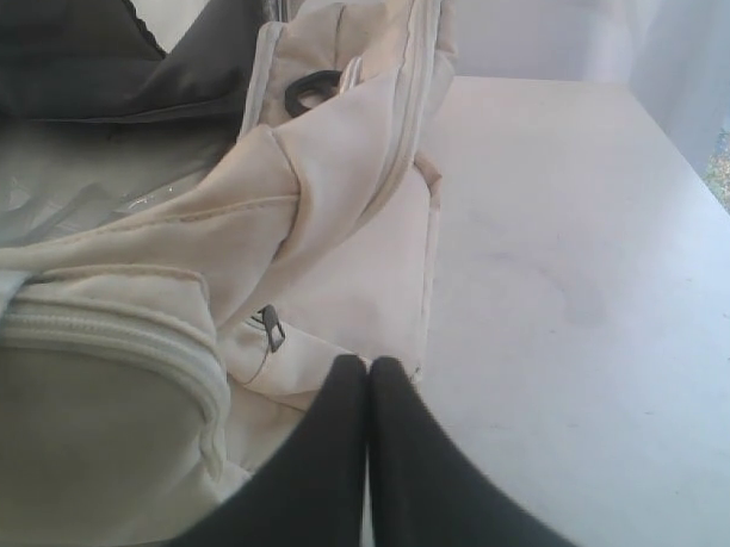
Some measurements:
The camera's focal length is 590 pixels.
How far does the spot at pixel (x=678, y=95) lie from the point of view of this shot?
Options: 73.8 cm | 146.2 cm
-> 73.8 cm
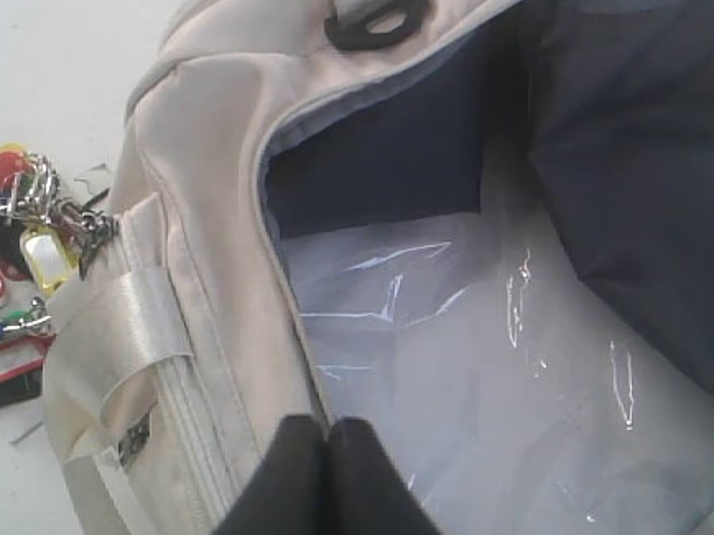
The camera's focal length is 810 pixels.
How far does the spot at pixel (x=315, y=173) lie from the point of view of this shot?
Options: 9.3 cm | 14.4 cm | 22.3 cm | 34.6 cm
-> 34.6 cm
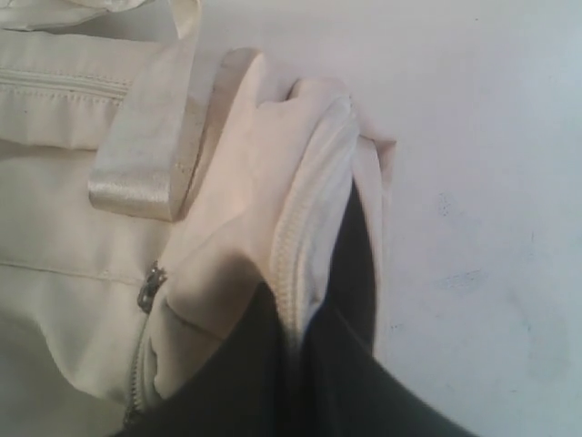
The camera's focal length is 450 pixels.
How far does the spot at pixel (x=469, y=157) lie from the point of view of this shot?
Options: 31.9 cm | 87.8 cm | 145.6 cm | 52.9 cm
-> 31.9 cm
